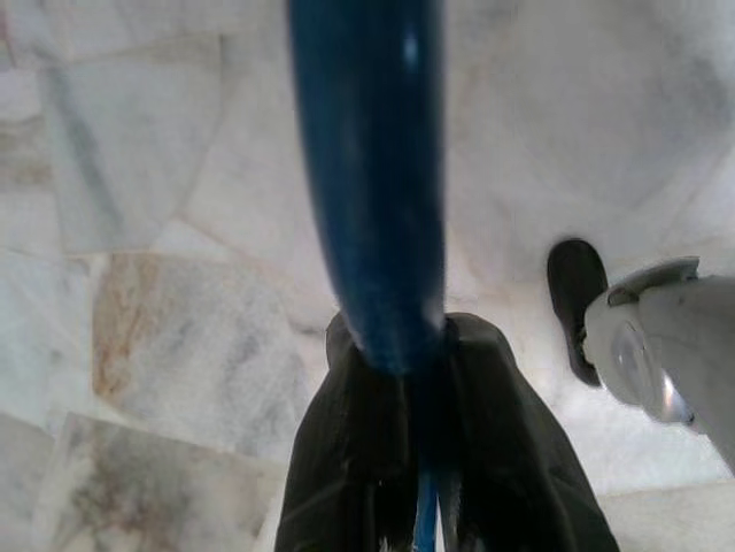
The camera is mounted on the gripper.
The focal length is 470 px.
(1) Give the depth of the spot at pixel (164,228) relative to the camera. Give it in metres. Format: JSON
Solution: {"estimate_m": 0.780}
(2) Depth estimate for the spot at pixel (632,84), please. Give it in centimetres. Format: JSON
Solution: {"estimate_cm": 57.8}
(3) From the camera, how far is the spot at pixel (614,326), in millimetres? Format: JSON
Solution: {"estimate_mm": 320}
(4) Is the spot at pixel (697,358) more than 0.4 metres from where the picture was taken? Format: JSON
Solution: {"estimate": false}
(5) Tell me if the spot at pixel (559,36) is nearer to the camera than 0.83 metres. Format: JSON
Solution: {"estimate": true}
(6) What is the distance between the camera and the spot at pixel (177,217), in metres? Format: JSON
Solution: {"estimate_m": 0.771}
